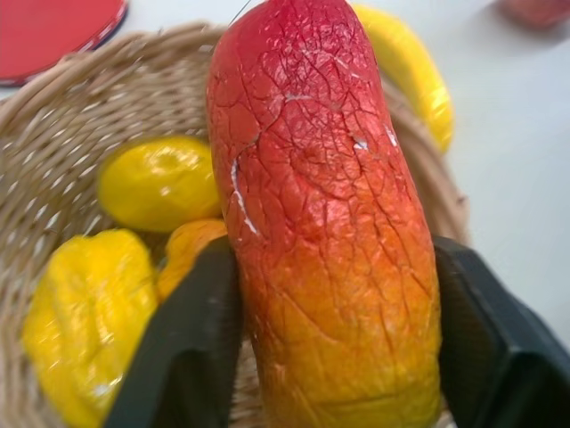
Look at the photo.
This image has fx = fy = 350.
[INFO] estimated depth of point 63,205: 189 millimeters
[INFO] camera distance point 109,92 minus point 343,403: 121 millimeters
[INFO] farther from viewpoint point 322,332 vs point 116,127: Point 116,127
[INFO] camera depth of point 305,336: 64 millimeters
